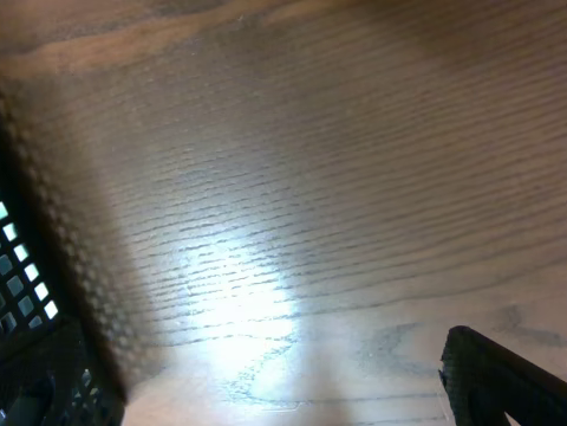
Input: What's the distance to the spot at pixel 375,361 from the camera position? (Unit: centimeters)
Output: 24.5 centimeters
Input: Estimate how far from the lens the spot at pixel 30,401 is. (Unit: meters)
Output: 0.075 meters
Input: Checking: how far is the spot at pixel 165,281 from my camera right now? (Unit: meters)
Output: 0.228 meters
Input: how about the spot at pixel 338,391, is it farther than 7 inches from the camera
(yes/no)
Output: Yes
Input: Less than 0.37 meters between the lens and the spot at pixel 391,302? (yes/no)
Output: Yes
